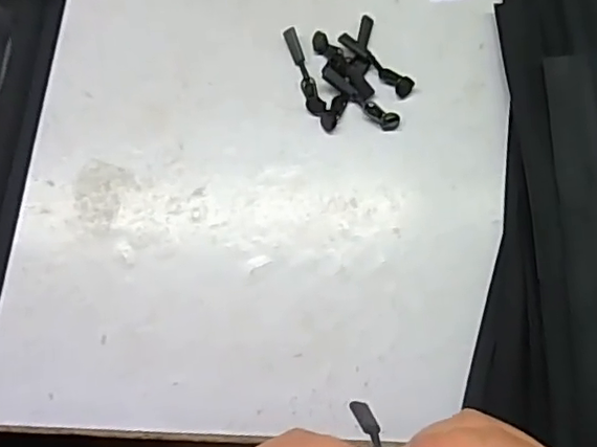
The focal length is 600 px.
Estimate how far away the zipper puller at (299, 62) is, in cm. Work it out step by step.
Edge pixels: (284, 30), (321, 116)
Actual span ≈ 6.5 cm
Span in the image = √((321 - 284)² + (116 - 30)²) = 94 px
Distance = focal length · actual span / span in the image = 600 · 6.5 / 94 = 41.5 cm
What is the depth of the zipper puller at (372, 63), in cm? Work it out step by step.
Edge pixels: (345, 32), (407, 98)
Actual span ≈ 6.1 cm
Span in the image = √((407 - 345)² + (98 - 32)²) = 91 px
Distance = focal length · actual span / span in the image = 600 · 6.1 / 91 = 40.2 cm
